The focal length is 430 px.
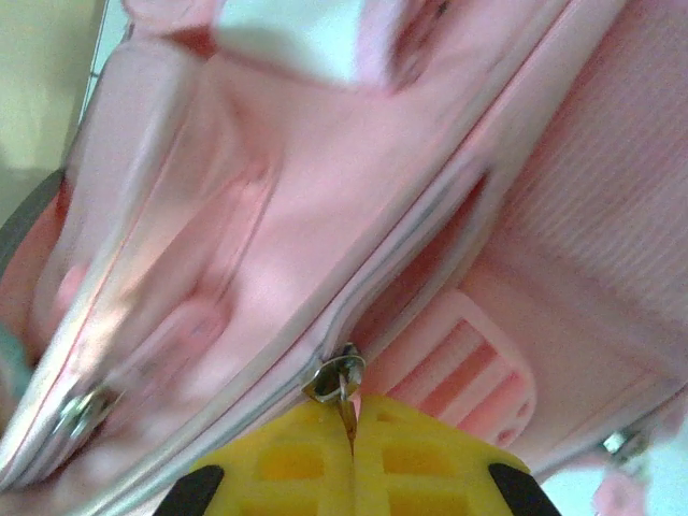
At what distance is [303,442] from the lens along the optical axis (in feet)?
0.23

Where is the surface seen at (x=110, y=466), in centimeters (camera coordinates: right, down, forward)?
(-6.0, 5.2, 10.8)

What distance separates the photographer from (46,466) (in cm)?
11.4

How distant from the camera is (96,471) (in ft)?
0.36

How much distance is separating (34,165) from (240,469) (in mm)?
693

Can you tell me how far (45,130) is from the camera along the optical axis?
58.1 centimetres

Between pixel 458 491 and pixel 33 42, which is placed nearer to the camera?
pixel 458 491

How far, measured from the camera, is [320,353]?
8.8cm

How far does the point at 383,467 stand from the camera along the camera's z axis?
2.51 inches

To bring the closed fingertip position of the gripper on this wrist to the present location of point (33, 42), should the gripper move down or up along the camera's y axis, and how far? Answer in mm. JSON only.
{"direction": "up", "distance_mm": 314}

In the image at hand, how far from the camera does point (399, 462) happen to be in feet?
0.23

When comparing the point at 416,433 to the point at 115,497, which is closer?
the point at 416,433

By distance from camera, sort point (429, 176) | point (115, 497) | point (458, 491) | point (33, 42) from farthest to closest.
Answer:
point (33, 42), point (115, 497), point (429, 176), point (458, 491)

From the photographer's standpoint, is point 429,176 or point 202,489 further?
point 429,176

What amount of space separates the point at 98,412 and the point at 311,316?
6.8 cm

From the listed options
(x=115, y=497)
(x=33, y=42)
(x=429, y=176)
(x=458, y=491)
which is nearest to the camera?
(x=458, y=491)

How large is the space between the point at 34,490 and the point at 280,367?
8.5cm

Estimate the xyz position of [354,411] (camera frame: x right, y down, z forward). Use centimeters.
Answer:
(0.2, 2.8, 8.1)

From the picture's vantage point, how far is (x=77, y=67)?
0.57 meters

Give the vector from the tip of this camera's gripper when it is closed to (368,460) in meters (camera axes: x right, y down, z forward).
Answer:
(0.002, -0.004, -0.029)

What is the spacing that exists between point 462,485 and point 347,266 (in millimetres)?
44

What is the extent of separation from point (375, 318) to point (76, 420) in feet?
0.28

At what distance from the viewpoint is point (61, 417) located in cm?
11.0

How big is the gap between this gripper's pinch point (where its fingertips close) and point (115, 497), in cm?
6.6

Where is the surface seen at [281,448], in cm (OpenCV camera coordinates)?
(-1.0, 3.1, 7.1)
